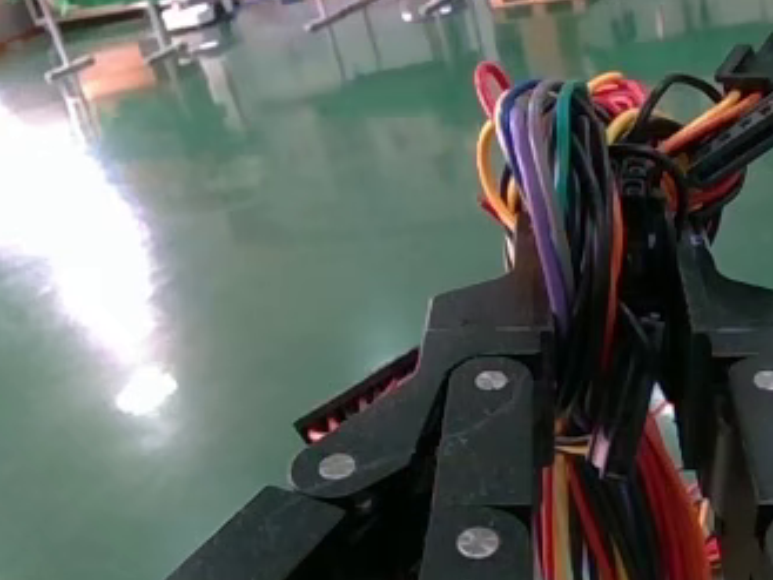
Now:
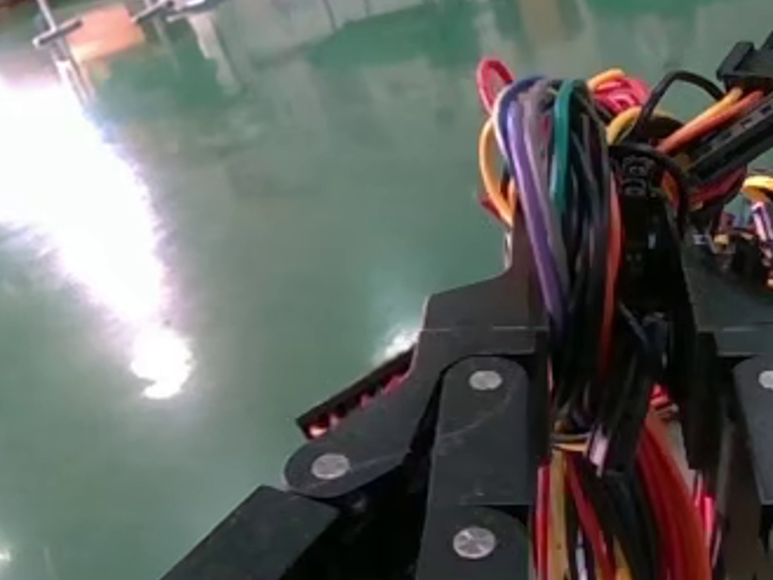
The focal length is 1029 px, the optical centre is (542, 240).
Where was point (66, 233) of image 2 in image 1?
[67, 272]
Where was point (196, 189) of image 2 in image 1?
[199, 235]
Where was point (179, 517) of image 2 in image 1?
[165, 572]
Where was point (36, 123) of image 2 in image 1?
[41, 157]
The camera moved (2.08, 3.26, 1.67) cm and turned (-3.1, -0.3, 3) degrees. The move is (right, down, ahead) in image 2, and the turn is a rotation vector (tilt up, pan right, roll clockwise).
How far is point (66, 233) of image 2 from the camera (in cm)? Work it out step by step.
Same point in image 1: (67, 272)
Lens distortion: small
Without the rotation = (67, 272) rotated by (3.1, 0.3, -3) degrees = (75, 241)
Disparity in x = 75 − 66 = 9 px, too small to triangulate
Depth ≈ 371.9 cm
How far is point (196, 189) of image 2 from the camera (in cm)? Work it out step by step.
Same point in image 1: (199, 235)
Lens distortion: small
Without the rotation = (199, 235) rotated by (3.1, 0.3, -3) degrees = (203, 197)
Disparity in y = 197 − 189 = 8 px, too small to triangulate
Depth ≈ 382.3 cm
